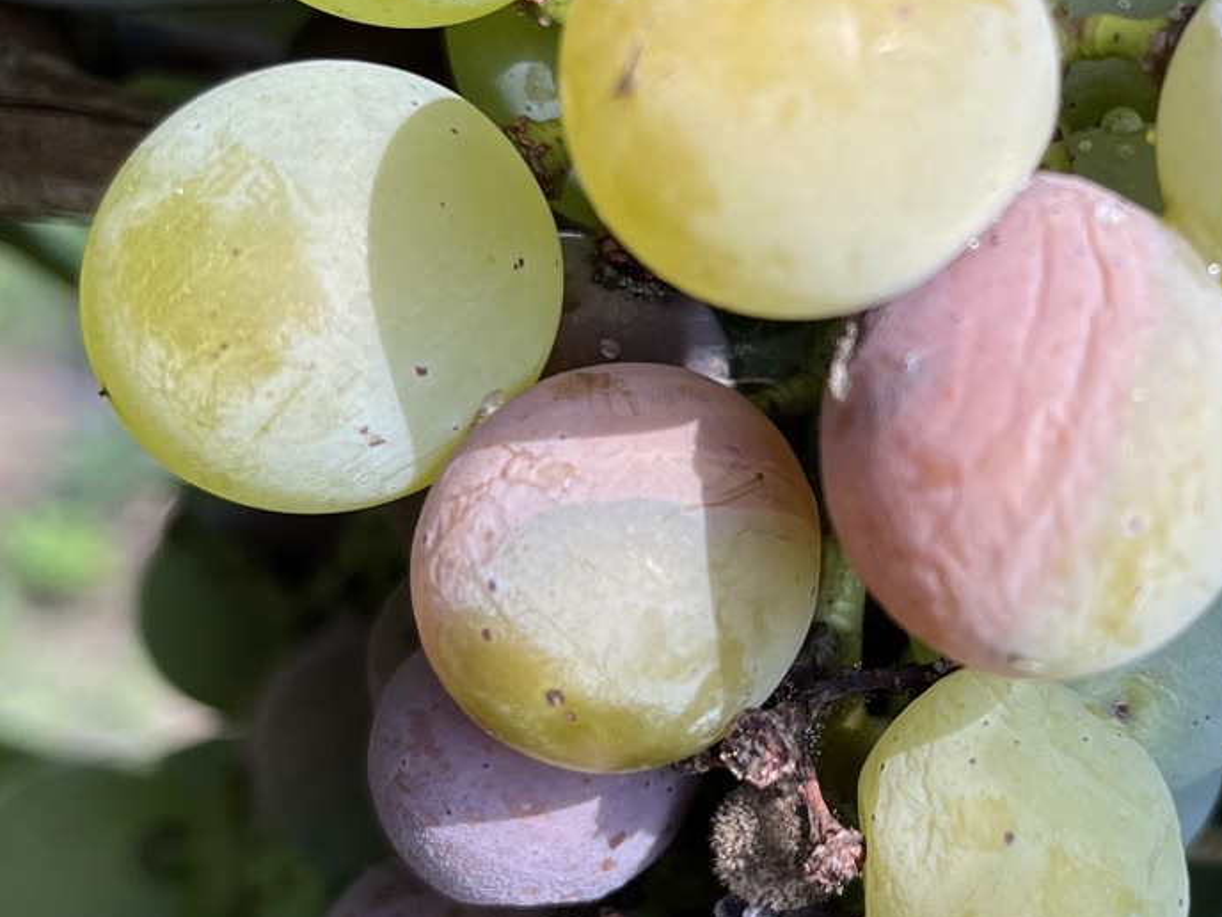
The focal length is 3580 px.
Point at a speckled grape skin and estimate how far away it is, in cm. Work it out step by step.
Position in the image: (805, 79)
Opposite edges: (567, 114), (1054, 43)
Size in pixels = √((1054 - 567)² + (114 - 43)²) = 492 px
Physical size ≈ 1.8 cm
Depth = focal length × physical size / size in pixels = 3580 × 1.8 / 492 = 13.1 cm
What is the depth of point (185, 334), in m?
0.144
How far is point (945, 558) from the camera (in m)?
0.135
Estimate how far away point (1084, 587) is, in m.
0.135
